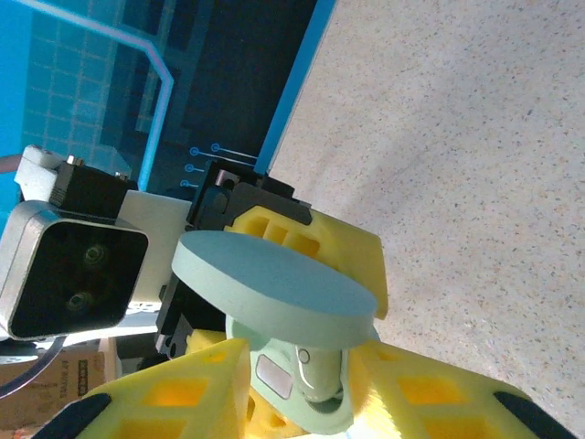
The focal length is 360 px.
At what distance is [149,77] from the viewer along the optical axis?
2.014 feet

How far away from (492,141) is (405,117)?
0.121 meters

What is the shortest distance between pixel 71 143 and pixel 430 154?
584mm

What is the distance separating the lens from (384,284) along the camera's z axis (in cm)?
12.3

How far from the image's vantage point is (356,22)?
21.39 inches

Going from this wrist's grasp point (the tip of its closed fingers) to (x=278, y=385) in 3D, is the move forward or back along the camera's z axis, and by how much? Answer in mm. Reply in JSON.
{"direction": "forward", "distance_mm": 18}

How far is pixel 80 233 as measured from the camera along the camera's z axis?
0.119 meters

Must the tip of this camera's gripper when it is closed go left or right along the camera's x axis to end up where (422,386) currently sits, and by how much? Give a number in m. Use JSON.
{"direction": "right", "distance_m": 0.024}

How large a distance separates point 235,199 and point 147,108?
23.10 inches

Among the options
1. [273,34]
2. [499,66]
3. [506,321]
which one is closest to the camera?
[506,321]

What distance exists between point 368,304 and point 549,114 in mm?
322

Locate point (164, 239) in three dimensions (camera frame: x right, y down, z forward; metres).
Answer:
(-0.060, 0.007, 0.166)

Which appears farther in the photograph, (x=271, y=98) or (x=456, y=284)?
(x=271, y=98)

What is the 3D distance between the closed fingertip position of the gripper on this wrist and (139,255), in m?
0.080

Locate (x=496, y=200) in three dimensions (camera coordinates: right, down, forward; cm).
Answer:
(19.2, -2.1, 33.7)

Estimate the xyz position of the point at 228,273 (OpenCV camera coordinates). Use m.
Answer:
(-0.015, 0.011, 0.081)

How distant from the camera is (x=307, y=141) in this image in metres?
0.614

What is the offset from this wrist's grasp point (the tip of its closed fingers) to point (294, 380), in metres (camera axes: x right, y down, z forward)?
(-0.001, 0.012, 0.013)

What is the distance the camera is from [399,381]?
0.223 ft

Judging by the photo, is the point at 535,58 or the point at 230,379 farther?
the point at 535,58

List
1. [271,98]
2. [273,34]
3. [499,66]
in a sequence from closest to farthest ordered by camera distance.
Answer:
[499,66], [273,34], [271,98]

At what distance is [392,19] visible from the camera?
48.1 centimetres

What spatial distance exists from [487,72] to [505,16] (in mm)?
54

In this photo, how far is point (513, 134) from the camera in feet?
1.088

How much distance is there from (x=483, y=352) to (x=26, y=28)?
71.7cm

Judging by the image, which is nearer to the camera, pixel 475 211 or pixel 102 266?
pixel 102 266

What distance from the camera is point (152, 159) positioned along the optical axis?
68.8cm
